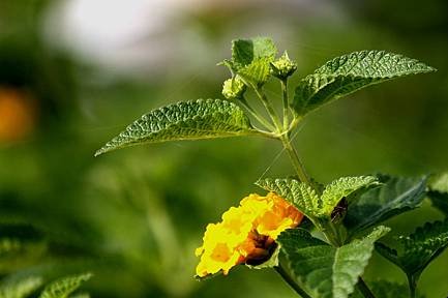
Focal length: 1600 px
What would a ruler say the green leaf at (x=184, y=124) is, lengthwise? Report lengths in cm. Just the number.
3.8
